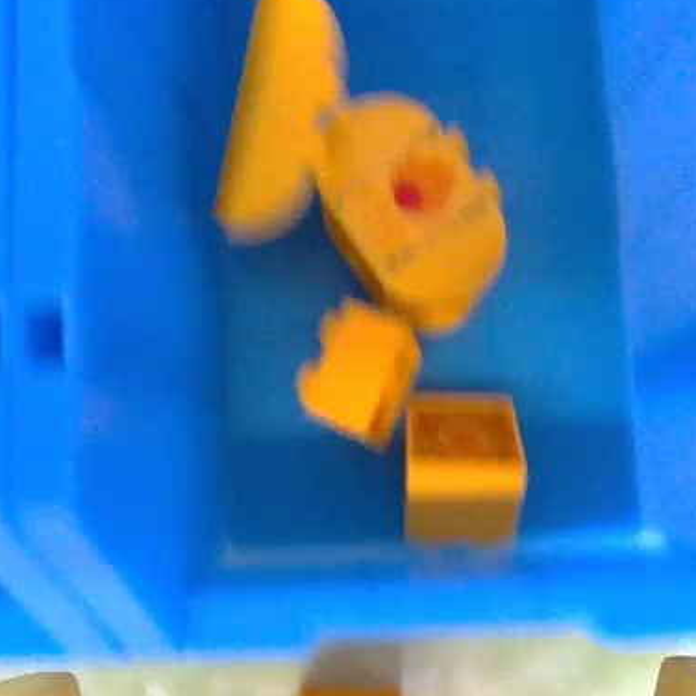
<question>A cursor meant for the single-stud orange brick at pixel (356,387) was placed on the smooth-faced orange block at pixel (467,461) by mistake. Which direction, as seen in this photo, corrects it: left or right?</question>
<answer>left</answer>
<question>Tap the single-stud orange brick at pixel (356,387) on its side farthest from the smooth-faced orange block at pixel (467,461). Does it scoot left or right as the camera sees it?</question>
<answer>right</answer>
